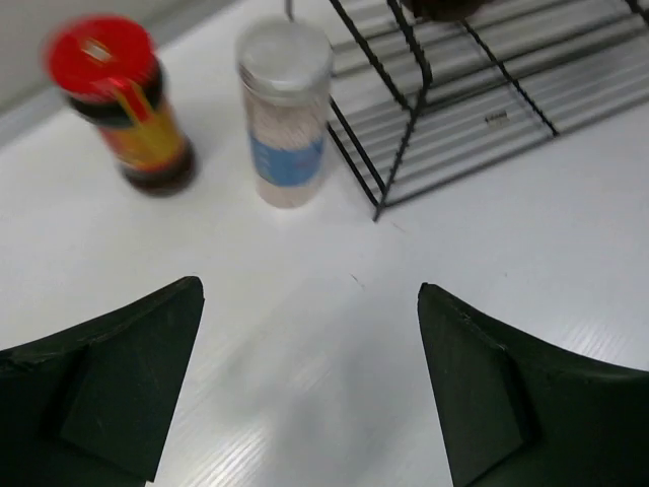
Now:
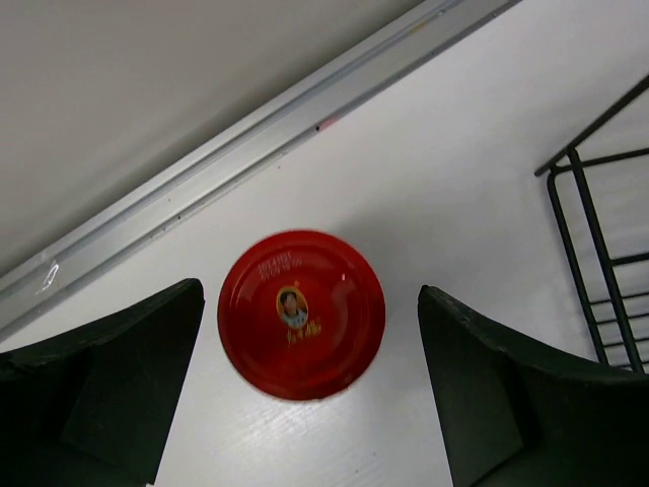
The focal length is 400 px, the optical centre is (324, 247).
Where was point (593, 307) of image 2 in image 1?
[337, 134]
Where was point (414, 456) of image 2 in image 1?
[237, 249]
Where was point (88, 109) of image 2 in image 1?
out of view
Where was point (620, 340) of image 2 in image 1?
[357, 149]
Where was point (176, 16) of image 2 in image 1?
out of view
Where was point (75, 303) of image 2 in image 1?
out of view
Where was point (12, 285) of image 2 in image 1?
out of view
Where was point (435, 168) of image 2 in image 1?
[223, 77]
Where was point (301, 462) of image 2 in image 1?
[148, 278]
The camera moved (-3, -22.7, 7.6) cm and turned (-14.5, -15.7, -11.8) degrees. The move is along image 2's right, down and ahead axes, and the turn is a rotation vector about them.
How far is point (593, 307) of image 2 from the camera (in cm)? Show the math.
In image 1: (337, 134)
Lens distortion: small
Without the rotation = (337, 134) rotated by (14.5, 15.7, 11.8) degrees = (498, 21)
Parallax in y = 21 − 307 = -286 px
Pixels from centre = 21 − 247 = -226 px
Depth = (focal length × move down − pixels from centre × move ahead) ÷ parallax = (400 × (-22.7) − (-226) × 7.6) ÷ (-286) = (-9080 − (-1717.6)) ÷ (-286) = -7362.4 ÷ (-286) = 25.7 cm
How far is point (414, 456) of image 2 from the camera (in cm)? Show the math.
In image 1: (237, 249)
Lens distortion: small
Without the rotation = (237, 249) rotated by (14.5, 15.7, 11.8) degrees = (359, 140)
Parallax in y = 140 − 456 = -316 px
Pixels from centre = 140 − 247 = -107 px
Depth = (focal length × move down − pixels from centre × move ahead) ÷ parallax = (400 × (-22.7) − (-107) × 7.6) ÷ (-316) = (-9080 − (-813.2)) ÷ (-316) = -8266.8 ÷ (-316) = 26.2 cm
